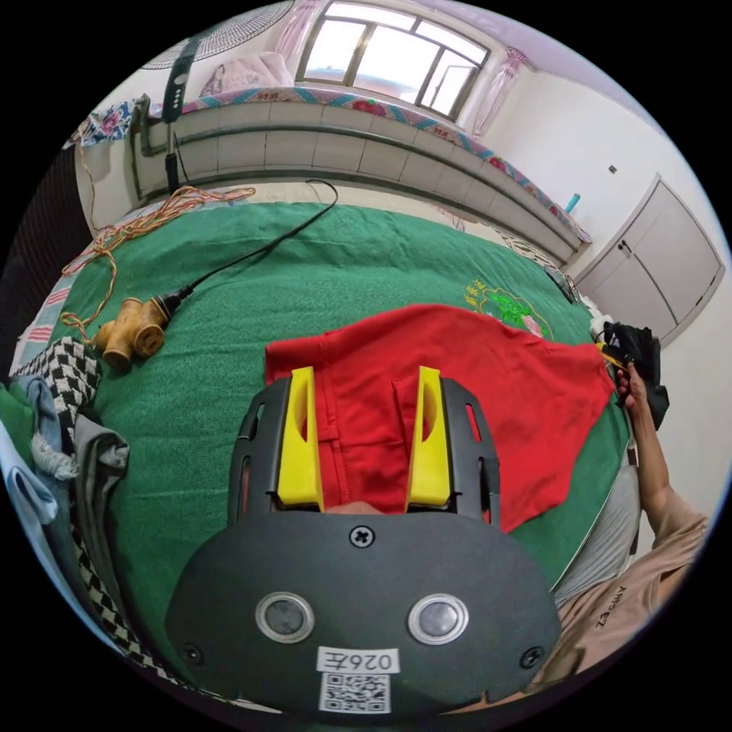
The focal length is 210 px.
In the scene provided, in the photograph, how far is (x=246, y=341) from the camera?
0.599 feet

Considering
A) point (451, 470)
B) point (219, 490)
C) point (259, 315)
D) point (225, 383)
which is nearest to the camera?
point (451, 470)

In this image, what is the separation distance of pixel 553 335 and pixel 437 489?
510 millimetres

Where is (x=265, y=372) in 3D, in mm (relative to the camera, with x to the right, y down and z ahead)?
(-88, 0, 173)

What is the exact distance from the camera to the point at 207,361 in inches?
6.43

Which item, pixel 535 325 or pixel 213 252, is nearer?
pixel 213 252

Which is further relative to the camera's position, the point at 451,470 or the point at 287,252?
the point at 287,252

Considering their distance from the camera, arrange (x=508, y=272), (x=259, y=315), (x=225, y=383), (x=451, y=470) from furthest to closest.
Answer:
(x=508, y=272) → (x=259, y=315) → (x=225, y=383) → (x=451, y=470)

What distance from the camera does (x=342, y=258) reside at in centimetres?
28.6

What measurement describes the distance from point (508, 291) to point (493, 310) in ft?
0.401

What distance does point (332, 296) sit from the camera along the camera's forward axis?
0.240 meters

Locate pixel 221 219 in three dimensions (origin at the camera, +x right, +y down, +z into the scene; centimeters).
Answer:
(-24.1, -25.2, 24.9)

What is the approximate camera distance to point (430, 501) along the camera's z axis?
6.2 centimetres

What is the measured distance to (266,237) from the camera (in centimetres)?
24.7

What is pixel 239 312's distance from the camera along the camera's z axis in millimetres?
196

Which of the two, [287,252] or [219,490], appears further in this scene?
[287,252]

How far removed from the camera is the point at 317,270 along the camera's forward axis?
26.4cm

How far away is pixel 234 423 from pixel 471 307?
1.136ft

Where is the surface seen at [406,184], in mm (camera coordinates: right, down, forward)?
(190, -933, 812)

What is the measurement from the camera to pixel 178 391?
0.473 ft

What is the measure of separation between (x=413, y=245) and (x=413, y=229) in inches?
2.51

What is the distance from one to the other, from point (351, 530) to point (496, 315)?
384mm

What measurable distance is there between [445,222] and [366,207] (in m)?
0.265
